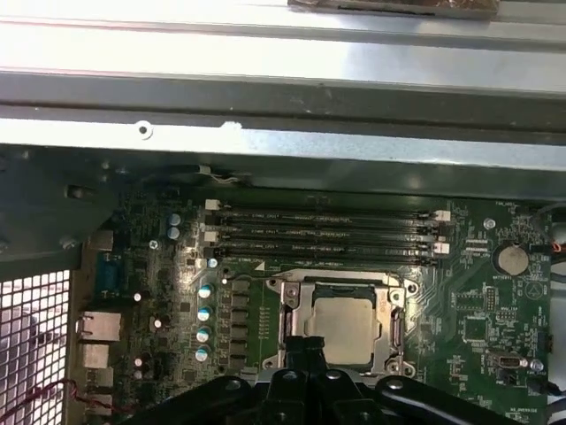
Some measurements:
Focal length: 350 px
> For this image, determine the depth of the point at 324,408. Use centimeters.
Around 10.2 centimeters.
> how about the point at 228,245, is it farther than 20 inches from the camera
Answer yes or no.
no
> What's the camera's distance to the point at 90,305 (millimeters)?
Maybe 215 millimeters.
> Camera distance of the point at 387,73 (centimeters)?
I'd estimate 26.6 centimeters.
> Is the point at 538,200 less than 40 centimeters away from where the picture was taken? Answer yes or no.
yes
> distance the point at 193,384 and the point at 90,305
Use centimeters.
Close to 8.5 centimeters.
